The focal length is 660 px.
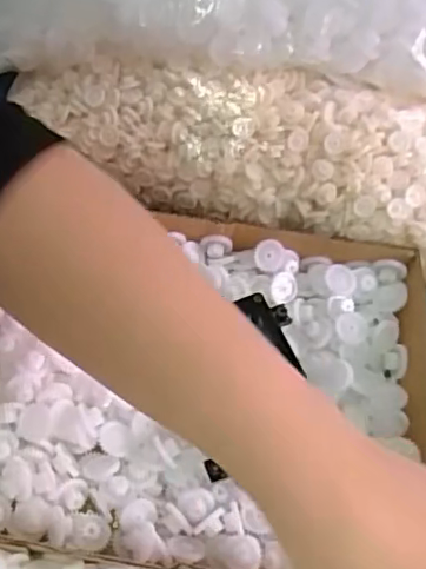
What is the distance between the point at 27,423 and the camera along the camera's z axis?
1.165 ft

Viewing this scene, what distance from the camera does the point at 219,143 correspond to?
40.3 cm

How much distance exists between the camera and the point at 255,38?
39.1cm

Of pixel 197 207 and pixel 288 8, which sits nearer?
pixel 288 8

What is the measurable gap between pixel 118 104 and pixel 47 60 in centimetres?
5.1

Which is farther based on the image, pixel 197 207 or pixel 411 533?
pixel 197 207

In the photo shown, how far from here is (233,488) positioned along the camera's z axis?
14.60 inches

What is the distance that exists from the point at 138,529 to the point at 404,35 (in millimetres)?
315

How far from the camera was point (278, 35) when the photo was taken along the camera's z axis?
0.392 meters

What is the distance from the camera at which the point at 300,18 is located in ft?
1.263

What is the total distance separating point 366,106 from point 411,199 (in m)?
0.062

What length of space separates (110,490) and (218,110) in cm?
22.8

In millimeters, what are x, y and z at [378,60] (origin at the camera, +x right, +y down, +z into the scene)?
(94, -130, 400)

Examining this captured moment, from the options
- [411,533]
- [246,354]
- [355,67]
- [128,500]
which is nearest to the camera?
[411,533]

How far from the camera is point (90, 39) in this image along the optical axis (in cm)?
38.6

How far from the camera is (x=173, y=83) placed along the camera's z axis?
0.401 meters

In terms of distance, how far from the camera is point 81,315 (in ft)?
0.907

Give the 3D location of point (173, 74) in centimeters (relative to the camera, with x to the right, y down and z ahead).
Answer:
(-2.5, -12.5, 39.7)

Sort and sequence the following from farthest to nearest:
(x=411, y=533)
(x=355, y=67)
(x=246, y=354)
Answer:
(x=355, y=67) > (x=246, y=354) > (x=411, y=533)

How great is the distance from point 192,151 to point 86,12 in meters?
0.102

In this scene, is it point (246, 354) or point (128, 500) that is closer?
point (246, 354)

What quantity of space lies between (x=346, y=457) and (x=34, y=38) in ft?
0.951

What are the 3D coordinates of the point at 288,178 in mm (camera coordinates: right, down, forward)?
(45, -64, 409)
